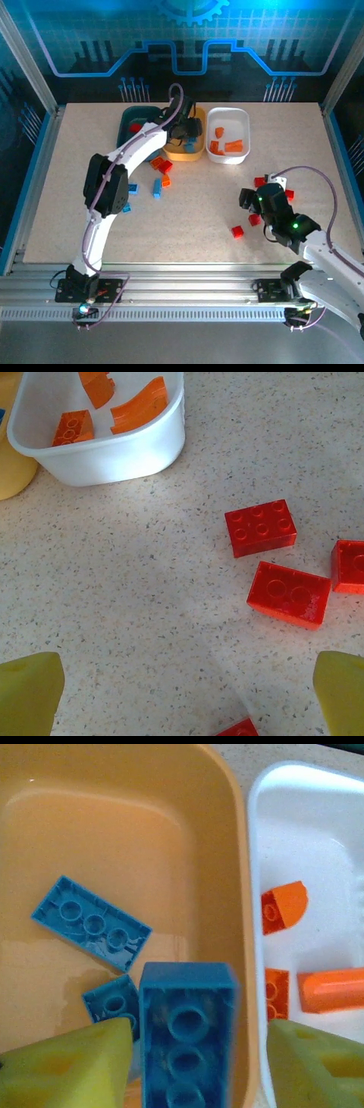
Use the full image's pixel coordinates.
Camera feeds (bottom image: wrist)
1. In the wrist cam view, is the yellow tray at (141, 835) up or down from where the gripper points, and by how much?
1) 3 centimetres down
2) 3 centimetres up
2
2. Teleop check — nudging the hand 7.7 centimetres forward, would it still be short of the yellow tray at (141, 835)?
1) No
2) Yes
2
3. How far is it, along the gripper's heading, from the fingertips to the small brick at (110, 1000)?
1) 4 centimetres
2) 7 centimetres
2
